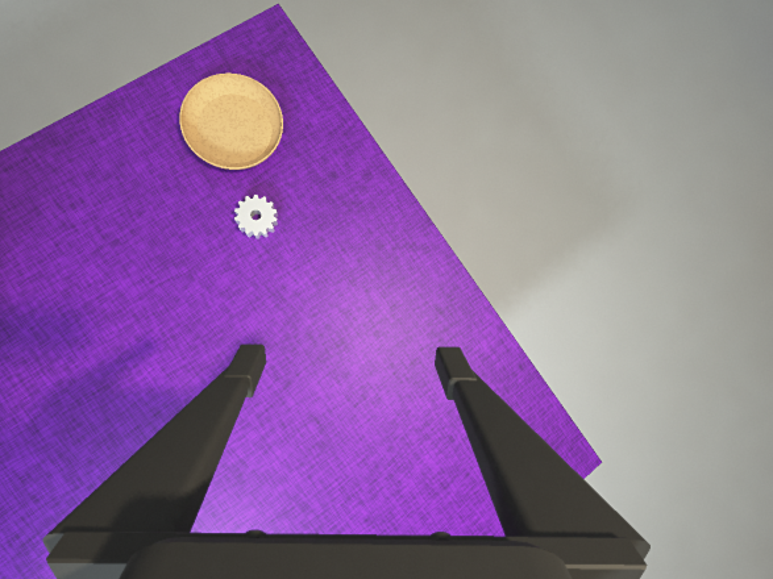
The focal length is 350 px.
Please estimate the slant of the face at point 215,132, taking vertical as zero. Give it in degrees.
90
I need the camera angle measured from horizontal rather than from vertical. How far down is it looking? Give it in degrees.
75
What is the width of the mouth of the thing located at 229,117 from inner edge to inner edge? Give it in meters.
0.12
